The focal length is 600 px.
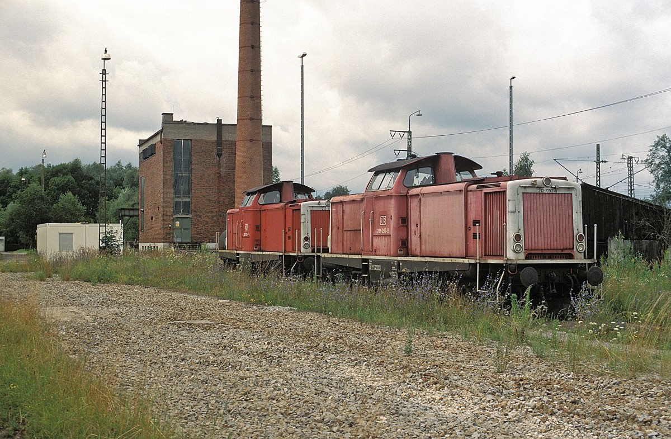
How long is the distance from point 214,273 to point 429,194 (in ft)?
29.2

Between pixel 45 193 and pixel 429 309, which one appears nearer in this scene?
pixel 429 309

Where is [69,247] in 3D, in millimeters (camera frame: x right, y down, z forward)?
(-17948, 1883, 40438)

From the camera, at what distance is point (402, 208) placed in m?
14.1

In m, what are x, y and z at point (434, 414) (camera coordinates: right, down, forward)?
(0.84, 1.66, 5.13)

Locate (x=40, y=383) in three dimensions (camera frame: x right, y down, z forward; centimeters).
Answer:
(-257, 143, 523)

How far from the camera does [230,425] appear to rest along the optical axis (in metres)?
4.80

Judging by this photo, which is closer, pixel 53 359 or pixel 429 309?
pixel 53 359

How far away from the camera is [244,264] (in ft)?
70.7

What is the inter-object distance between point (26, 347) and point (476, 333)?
19.6 ft

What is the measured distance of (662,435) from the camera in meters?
4.54

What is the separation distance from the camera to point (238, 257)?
22.4m

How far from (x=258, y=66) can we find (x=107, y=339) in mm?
28061

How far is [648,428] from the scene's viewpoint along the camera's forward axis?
15.4 feet

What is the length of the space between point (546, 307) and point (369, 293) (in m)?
3.69

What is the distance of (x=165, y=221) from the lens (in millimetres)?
46438

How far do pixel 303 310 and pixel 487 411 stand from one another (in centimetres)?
766

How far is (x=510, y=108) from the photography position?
33.7m

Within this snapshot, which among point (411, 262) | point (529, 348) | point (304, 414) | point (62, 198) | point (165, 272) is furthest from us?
point (62, 198)

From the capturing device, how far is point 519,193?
1138 cm

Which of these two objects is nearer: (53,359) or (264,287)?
(53,359)

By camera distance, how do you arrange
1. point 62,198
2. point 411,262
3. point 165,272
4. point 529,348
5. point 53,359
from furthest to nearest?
point 62,198
point 165,272
point 411,262
point 529,348
point 53,359

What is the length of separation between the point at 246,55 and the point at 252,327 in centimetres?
2718
